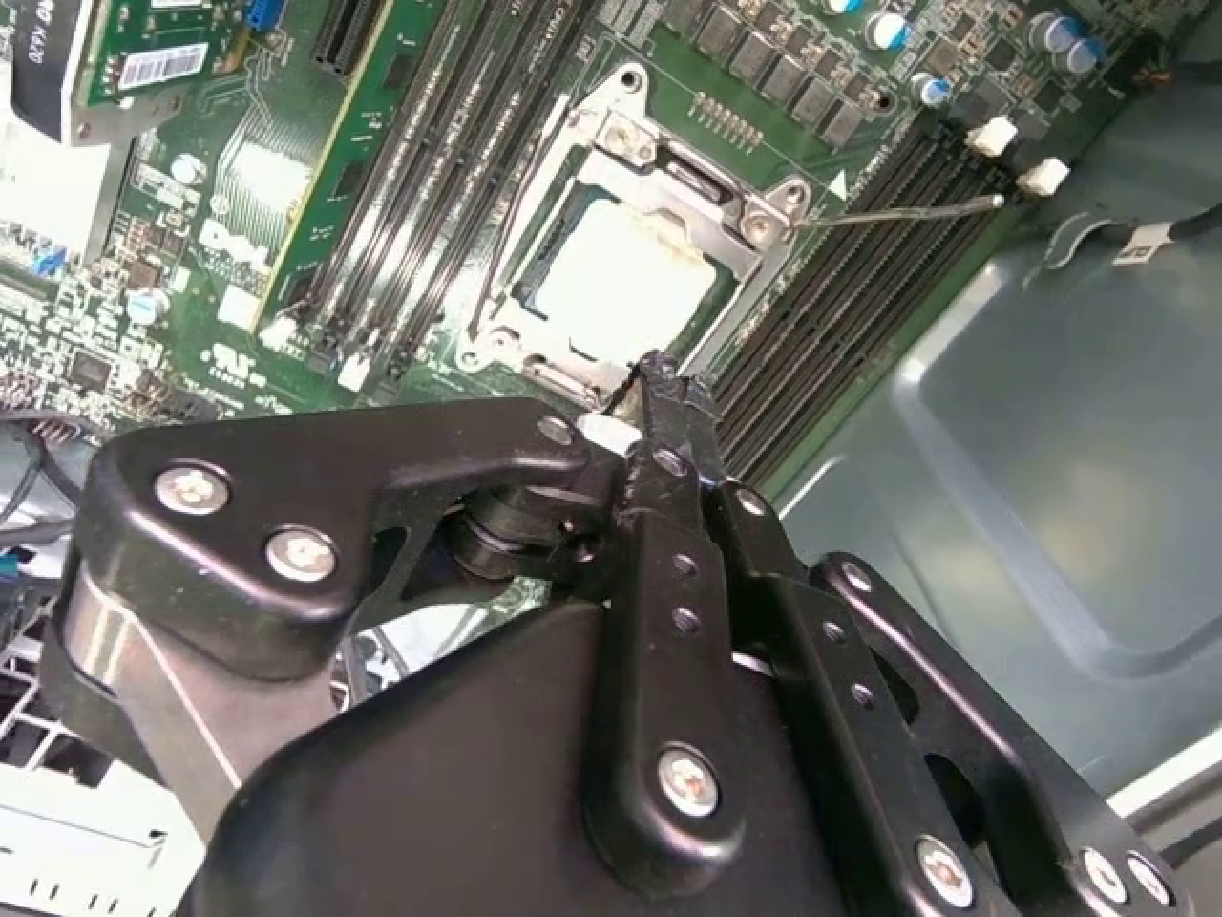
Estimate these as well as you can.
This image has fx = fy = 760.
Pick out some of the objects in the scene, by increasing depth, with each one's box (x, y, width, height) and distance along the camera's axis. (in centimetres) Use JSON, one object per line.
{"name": "black cable", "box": [1169, 204, 53, 37], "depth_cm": 16.9}
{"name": "green expansion card", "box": [0, 0, 1207, 483], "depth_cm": 18.1}
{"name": "black RAM slot", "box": [714, 122, 296, 361], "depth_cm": 23.0}
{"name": "black cable", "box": [0, 424, 48, 101], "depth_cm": 24.7}
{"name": "black cable", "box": [0, 520, 74, 28], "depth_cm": 24.8}
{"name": "black cable", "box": [42, 451, 40, 55], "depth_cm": 25.6}

